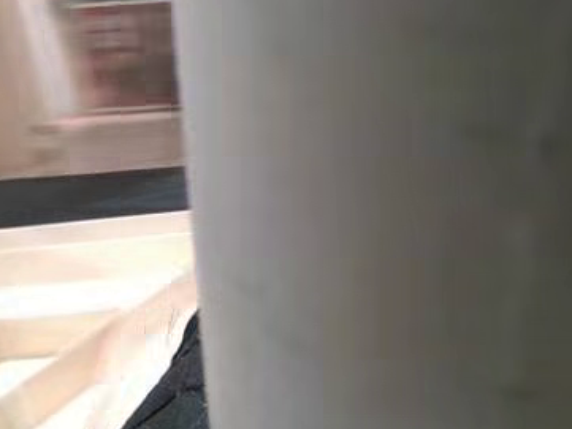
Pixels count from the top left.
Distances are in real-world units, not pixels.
dist pixel (444, 261) to pixel (45, 287) = 0.45 m
Distance (pixel (171, 412), pixel (466, 317)) = 0.04 m
pixel (2, 417) depth (from camera) = 0.33 m
